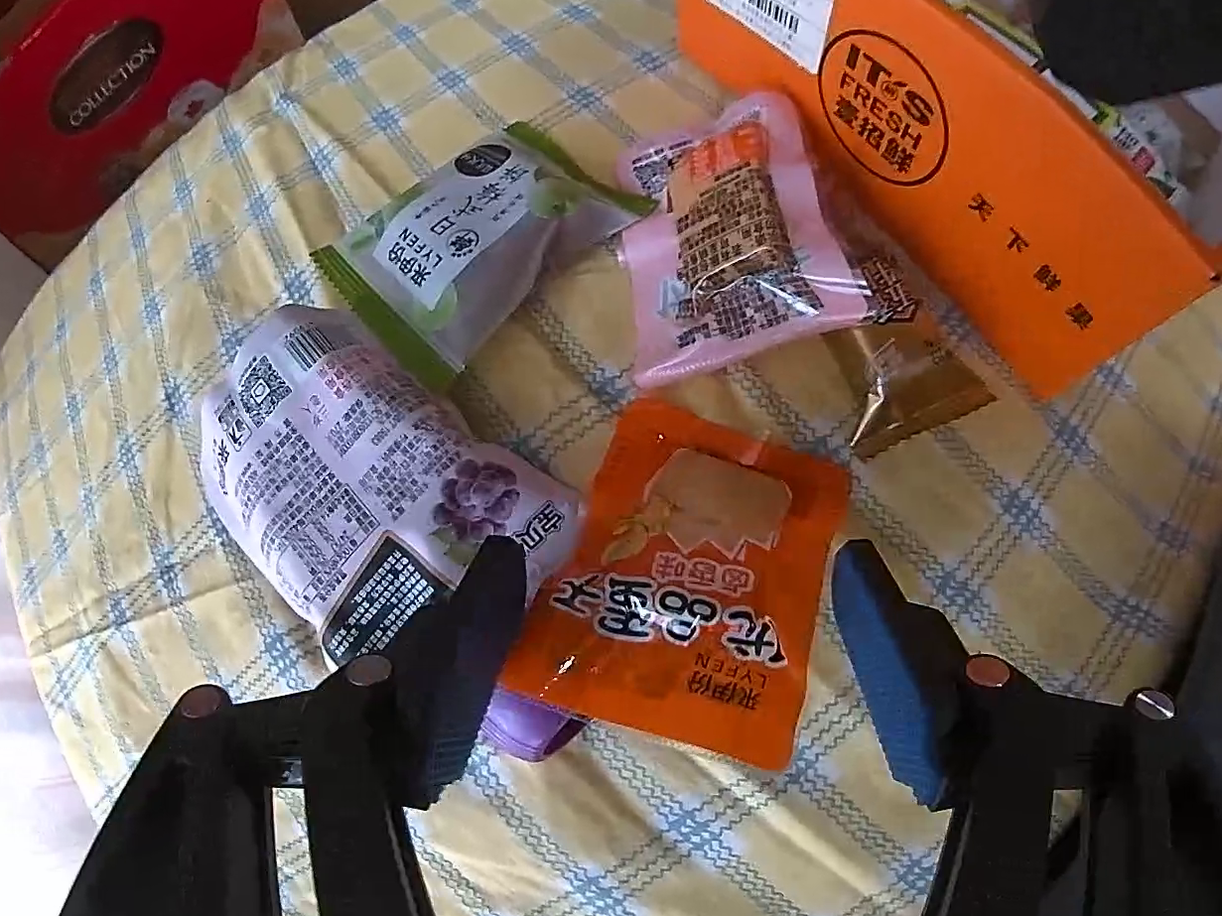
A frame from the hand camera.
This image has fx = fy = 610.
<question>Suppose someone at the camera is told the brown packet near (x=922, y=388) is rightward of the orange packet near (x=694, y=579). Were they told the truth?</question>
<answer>yes</answer>
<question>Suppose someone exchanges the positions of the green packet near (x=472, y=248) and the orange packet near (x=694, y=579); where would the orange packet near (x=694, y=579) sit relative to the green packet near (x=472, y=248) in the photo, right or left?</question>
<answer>left</answer>
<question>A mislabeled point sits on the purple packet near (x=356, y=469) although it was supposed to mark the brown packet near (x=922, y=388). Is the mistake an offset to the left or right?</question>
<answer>left</answer>
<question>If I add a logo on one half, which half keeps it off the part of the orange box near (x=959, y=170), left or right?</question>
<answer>left</answer>
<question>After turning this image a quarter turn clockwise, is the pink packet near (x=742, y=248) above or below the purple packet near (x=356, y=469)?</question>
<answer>below</answer>
